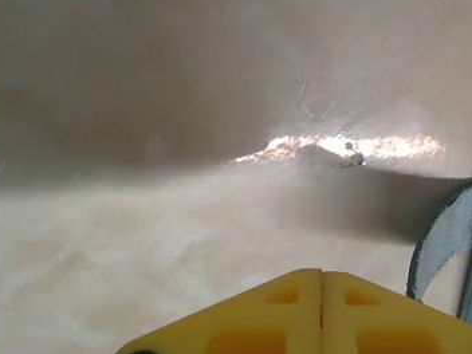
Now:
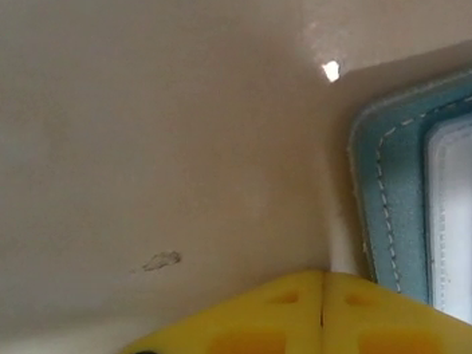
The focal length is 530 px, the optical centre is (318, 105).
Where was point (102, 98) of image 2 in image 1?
[354, 43]
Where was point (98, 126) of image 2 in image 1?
[346, 60]
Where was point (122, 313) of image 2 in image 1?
[318, 197]
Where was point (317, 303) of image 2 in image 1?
on the gripper
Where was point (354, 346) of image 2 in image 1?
on the gripper
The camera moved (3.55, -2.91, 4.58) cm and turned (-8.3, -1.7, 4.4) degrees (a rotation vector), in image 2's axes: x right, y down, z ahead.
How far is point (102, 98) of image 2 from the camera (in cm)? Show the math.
Same point in image 1: (354, 43)
Lens distortion: small
Without the rotation = (354, 43) rotated by (8.3, 1.7, -4.4) degrees = (363, -40)
Disparity in x = 363 - 102 = 261 px
Pixels from centre = 363 - 318 = 45 px
Depth = (focal length * move right - pixels from centre * move ahead) / disparity = (530 * 3.55 - 45 * 4.58) / 261 = (1881.5 - 206.1) / 261 = 1675.4 / 261 = 6.4 cm
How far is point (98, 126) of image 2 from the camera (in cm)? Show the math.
Same point in image 1: (346, 60)
Lens distortion: small
Without the rotation = (346, 60) rotated by (8.3, 1.7, -4.4) degrees = (356, -22)
Disparity in x = 356 - 98 = 258 px
Pixels from centre = 356 - 318 = 38 px
Depth = (focal length * move right - pixels from centre * move ahead) / disparity = (530 * 3.55 - 38 * 4.58) / 258 = (1881.5 - 174.04) / 258 = 1707.46 / 258 = 6.6 cm
